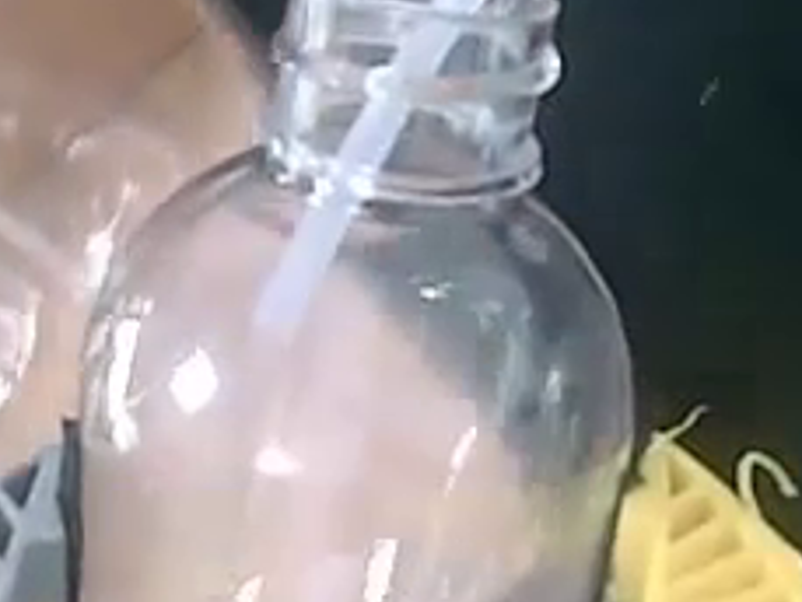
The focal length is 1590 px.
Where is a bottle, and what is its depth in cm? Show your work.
Position in the image: (327, 502)
Edges: (81, 508), (600, 559)
Size in pixels = √((600 - 81)² + (559 - 508)²) = 521 px
Physical size ≈ 4.0 cm
Depth = focal length · physical size / size in pixels = 1590 · 4.0 / 521 = 12.2 cm
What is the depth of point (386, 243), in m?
0.115
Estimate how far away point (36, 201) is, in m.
0.319
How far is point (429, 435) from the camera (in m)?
0.114
